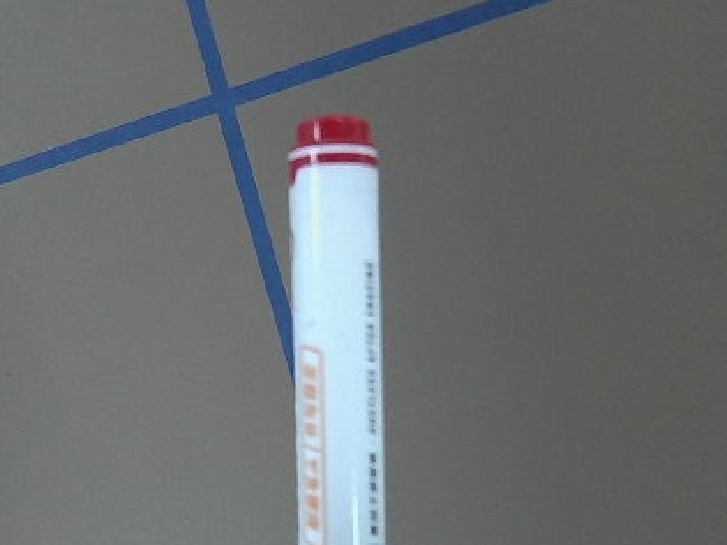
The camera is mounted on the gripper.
distance between the spot at pixel <690, 29> and the spot at pixel <484, 129> (mm): 106
distance from the spot at pixel <180, 443> to the spot at pixel <583, 276> (mm): 240
the spot at pixel <690, 29> or the spot at pixel <309, 134> farther away: spot at pixel <690, 29>
camera range to the spot at pixel <583, 276> (mm): 431
the spot at pixel <89, 55> distance to camera (mm): 452
depth to the spot at pixel <484, 129> (mm): 432
depth at the spot at pixel <533, 313> (mm): 435
